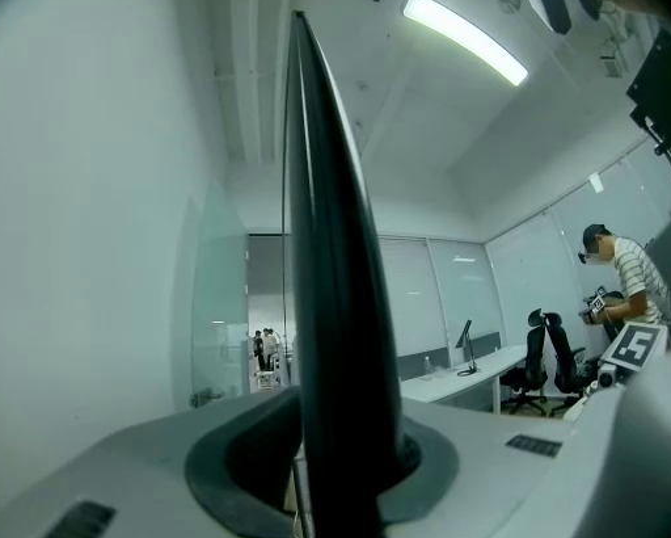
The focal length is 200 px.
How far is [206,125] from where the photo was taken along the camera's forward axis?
1.264 meters

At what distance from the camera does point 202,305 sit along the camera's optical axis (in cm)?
83.3

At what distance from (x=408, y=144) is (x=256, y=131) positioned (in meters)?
1.977

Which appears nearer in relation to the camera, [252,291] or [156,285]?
[156,285]

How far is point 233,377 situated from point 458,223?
330.2 cm

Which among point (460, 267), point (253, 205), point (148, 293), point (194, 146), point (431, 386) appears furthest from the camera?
point (460, 267)

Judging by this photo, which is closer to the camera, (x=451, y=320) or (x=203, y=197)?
(x=203, y=197)

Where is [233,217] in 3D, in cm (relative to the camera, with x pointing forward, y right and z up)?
(144.5, -80.1, 42.6)

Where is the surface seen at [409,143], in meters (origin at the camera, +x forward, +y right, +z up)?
(2.456, 1.032, 1.735)

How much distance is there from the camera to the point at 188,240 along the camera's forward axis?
1.076 meters

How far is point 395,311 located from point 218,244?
5.625 ft

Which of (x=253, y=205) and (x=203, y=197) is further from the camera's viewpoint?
(x=253, y=205)

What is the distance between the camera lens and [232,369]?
3.632 feet

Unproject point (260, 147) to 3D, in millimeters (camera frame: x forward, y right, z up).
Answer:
(1923, -802, 1352)

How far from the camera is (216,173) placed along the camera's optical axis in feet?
5.330

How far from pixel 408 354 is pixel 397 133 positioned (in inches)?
104.79

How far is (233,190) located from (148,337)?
5.983 ft

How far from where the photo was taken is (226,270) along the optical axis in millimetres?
1214

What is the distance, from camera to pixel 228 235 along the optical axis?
4.276ft

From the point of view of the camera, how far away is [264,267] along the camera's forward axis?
2155 millimetres

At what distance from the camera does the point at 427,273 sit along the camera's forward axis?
89.15 inches

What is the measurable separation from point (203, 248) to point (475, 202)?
3.620m

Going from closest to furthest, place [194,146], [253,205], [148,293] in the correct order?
[148,293] → [194,146] → [253,205]
